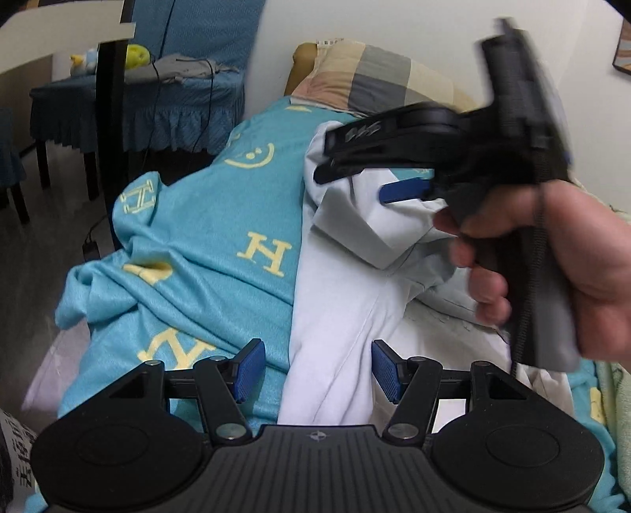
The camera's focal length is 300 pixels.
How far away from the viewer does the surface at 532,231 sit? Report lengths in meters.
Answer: about 0.115 m
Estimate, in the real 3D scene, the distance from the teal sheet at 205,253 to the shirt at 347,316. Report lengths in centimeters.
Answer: about 12.3 cm
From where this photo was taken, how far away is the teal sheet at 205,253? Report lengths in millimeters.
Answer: about 226 mm
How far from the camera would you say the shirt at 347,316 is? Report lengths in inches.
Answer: about 7.8 in
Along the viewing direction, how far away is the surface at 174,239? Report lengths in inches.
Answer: about 9.1 in
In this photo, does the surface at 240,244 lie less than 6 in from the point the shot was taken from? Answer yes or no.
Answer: no
